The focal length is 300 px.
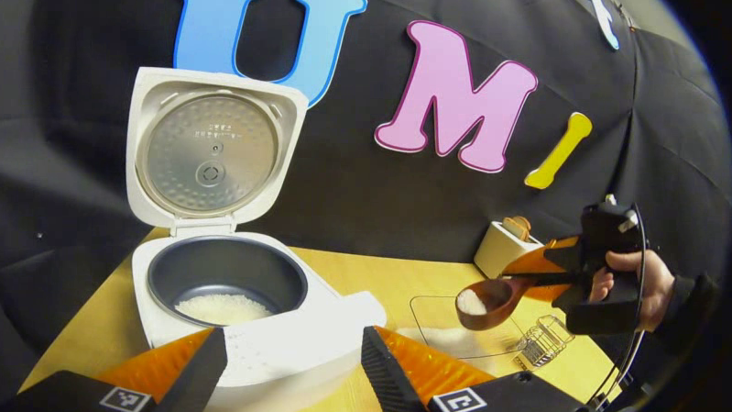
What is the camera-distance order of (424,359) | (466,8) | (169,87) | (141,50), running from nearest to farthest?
1. (424,359)
2. (169,87)
3. (141,50)
4. (466,8)

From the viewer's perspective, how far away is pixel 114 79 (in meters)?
0.335

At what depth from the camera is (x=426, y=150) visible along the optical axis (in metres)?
0.604

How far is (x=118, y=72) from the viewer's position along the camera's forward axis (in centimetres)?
33.1

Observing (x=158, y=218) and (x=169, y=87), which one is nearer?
(x=169, y=87)

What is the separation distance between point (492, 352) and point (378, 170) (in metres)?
0.486

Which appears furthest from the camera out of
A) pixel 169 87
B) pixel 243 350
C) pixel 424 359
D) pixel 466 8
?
pixel 466 8

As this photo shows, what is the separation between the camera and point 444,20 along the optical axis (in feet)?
1.470

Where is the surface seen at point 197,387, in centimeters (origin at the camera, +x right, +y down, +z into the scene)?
(-6.1, 8.4, 8.2)

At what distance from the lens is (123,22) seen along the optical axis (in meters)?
0.280

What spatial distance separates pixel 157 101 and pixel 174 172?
113 millimetres

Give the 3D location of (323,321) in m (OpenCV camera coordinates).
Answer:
(-0.034, 0.122, 0.252)

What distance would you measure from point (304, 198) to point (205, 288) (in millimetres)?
294

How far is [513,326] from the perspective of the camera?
22.73 inches

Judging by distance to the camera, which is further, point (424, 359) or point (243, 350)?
point (243, 350)

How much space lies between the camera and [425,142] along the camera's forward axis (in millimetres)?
590

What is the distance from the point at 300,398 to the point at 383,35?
61.7cm

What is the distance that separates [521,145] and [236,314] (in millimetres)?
743

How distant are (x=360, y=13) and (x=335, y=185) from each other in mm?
389

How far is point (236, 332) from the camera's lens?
0.670 ft

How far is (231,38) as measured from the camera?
0.374 meters

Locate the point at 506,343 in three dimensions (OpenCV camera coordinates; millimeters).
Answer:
(318, 320, 512)

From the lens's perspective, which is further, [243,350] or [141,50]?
[141,50]
